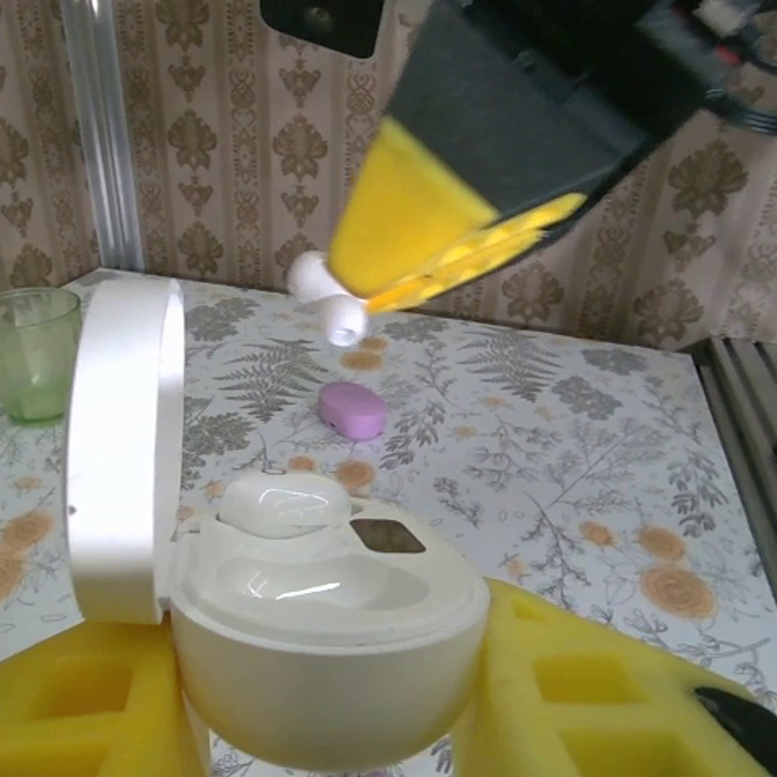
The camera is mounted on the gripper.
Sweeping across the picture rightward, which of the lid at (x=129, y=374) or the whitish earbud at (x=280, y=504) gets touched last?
the whitish earbud

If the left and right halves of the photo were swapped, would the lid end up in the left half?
no

